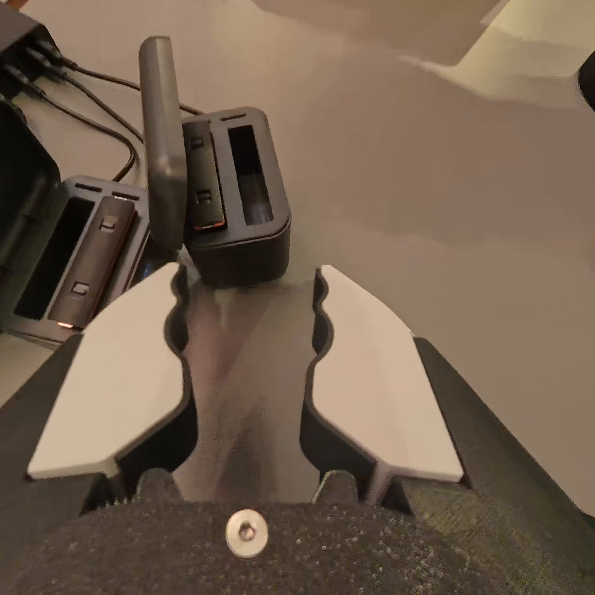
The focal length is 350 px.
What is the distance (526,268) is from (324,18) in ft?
0.761

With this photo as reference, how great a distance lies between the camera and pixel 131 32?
0.846ft

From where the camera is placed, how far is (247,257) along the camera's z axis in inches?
6.13

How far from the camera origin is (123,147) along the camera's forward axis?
0.217 meters

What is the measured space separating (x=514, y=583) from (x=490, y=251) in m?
0.179

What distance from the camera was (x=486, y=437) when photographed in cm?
7.3

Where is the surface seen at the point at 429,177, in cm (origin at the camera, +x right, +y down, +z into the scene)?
(7.6, -7.1, 21.9)

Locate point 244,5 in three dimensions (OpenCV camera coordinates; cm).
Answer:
(-4.4, -23.4, 27.3)

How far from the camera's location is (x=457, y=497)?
0.062 metres

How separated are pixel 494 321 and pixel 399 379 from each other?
129 millimetres

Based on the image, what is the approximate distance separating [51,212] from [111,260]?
0.041 m

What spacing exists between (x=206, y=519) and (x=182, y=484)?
12.1cm

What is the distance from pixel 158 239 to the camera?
0.410ft

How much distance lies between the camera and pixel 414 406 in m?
0.077

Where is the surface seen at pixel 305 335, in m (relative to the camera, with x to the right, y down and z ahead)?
(0.002, 0.019, 0.180)

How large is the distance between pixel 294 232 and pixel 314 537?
0.549 ft

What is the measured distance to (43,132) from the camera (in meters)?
0.219

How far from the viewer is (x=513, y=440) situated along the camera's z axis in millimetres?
73
